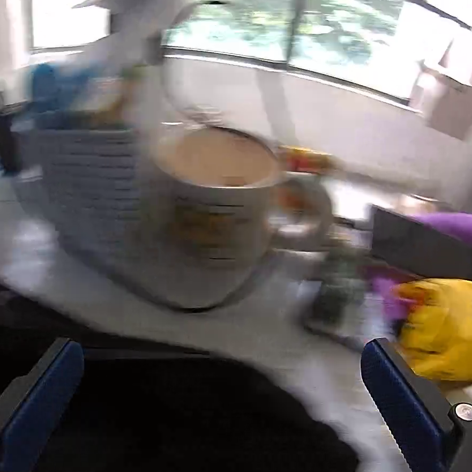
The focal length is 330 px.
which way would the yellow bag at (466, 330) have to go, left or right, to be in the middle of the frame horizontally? left
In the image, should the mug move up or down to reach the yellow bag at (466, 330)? down
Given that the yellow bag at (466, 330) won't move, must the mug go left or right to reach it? right
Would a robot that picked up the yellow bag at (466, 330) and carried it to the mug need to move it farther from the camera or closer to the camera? farther
